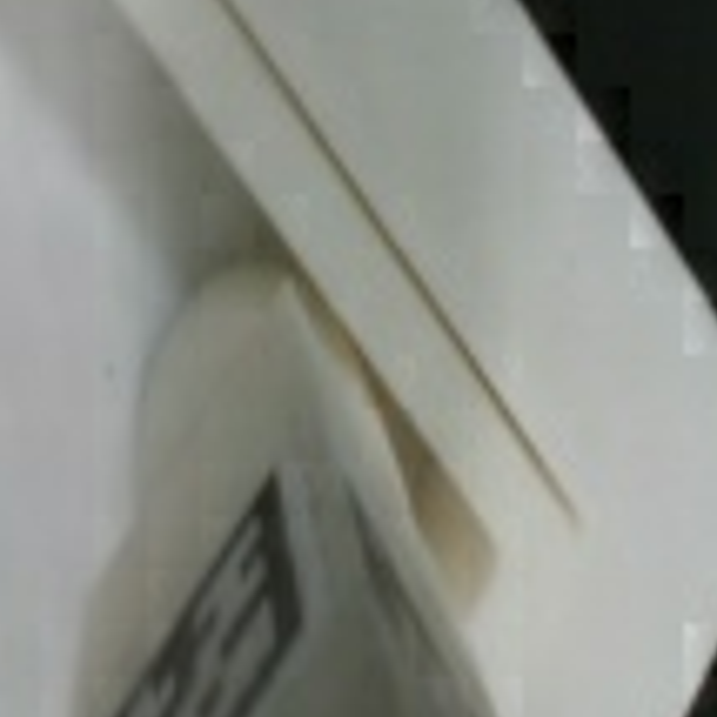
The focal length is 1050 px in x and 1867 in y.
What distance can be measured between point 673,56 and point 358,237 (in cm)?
5.7

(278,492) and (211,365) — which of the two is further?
(211,365)

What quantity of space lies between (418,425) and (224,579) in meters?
0.04

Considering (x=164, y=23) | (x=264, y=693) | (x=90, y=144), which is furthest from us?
(x=90, y=144)

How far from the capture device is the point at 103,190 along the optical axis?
0.14 m

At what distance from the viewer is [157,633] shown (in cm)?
9.2

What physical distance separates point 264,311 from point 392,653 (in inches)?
2.19

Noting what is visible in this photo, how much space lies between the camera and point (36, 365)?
0.14 metres

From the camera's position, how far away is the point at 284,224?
0.12 meters

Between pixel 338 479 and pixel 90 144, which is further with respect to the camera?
pixel 90 144

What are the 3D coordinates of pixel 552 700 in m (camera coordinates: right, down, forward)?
(0.023, 0.023, 0.130)

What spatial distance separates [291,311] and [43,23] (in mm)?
40

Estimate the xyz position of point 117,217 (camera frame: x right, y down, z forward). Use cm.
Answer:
(-3.2, -1.0, 13.7)

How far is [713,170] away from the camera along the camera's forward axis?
0.15m

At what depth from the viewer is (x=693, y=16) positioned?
0.490 feet

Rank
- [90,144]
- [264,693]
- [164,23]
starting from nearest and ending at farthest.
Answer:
[264,693]
[164,23]
[90,144]

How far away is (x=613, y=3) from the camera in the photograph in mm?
147

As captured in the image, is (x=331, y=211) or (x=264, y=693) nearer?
(x=264, y=693)

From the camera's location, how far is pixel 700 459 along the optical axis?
0.13m

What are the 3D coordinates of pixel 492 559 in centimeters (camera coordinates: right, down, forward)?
(1.6, 1.3, 12.6)

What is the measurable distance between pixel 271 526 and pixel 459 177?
1.50 inches

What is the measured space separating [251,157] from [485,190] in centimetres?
2.7

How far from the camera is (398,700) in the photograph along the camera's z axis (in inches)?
2.68
